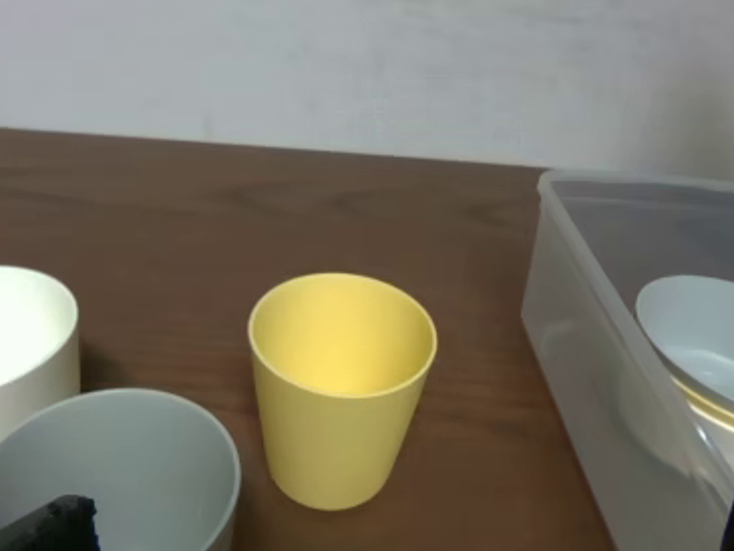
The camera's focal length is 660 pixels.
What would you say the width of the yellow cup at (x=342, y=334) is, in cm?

About 6.3 centimeters.

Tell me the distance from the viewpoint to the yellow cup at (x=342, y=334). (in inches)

I'd estimate 11.9 inches.

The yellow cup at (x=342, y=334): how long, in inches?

4.0 inches or so.

